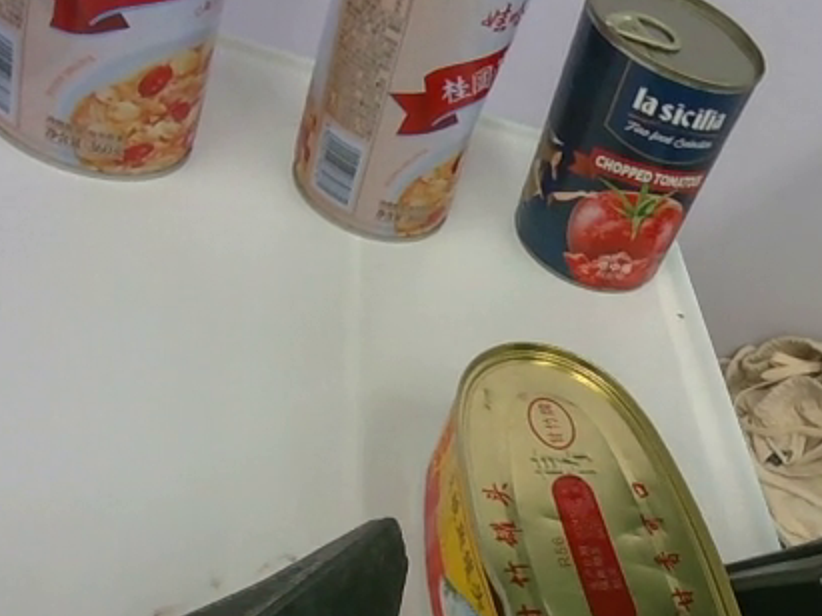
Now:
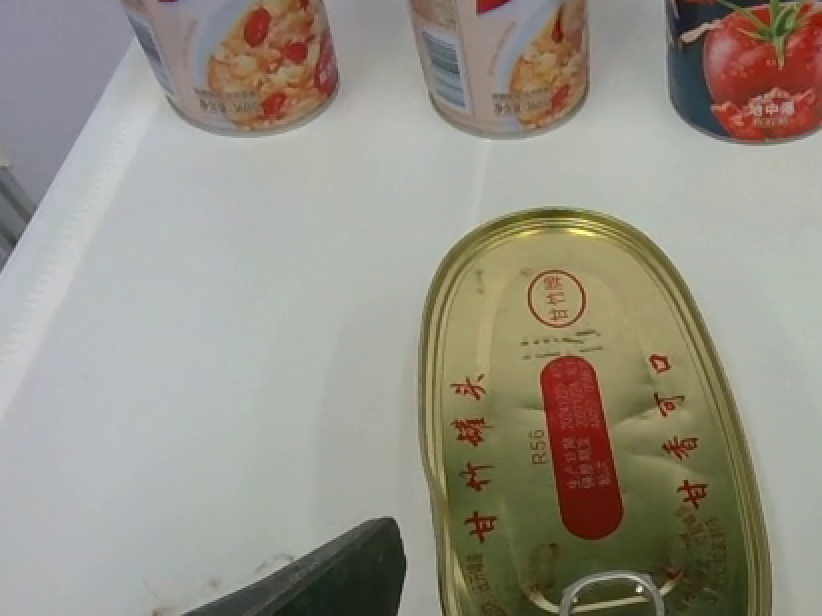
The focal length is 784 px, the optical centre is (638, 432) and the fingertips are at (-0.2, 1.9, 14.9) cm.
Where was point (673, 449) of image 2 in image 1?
[662, 561]
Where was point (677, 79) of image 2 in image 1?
[534, 222]
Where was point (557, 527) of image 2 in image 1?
out of view
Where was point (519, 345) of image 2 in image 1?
[529, 460]
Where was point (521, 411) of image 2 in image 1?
[542, 519]
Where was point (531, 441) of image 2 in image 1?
[554, 546]
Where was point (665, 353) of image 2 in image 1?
[642, 481]
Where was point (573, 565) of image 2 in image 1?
out of view
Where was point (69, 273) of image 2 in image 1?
out of view
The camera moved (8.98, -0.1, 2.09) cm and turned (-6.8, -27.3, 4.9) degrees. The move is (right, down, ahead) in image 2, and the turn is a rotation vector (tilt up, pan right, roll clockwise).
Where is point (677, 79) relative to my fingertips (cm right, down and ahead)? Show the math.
Match in image 1: (534, 222)
Lens distortion: small
With the camera's turn undone = (534, 222) rotated by (6.8, 27.3, -4.9) degrees = (899, 98)
Disparity in x = 899 − 677 = 222 px
Pixels from centre = 899 − 638 = 261 px
Depth = (focal length × move right − pixels from centre × move ahead) / disparity = (784 × 8.98 − 261 × 2.09) / 222 = (7040.32 − 545.49) / 222 = 6494.83 / 222 = 29.3 cm
Right of the camera = (x − centre x) × depth / focal length = (677 − 638) × 29.3 / 784 = 1.5 cm
Down from the camera = (y − centre y) × depth / focal length = (79 − 432) × 29.3 / 784 = -13.2 cm
From the fingertips = (right, down, depth) − fingertips = (1.5, -13.2, 29.3) − (-0.2, 1.9, 14.9) = (1.7, -15.1, 14.4) cm
Is that point where the fingertips would close? no
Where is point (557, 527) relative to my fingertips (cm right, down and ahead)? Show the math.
Match in image 1: out of view, so can't triangulate
Depth by eye ≈ 16.7 cm
Right of the camera = (x − centre x) × depth / focal length = (557 − 638) × 16.7 / 784 = -1.7 cm
Down from the camera = (y − centre y) × depth / focal length = (527 − 432) × 16.7 / 784 = 2.0 cm
From the fingertips = (right, down, depth) − fingertips = (-1.7, 2.0, 16.7) − (-0.2, 1.9, 14.9) = (-1.5, 0.1, 1.8) cm
Is that point where the fingertips would close? maybe
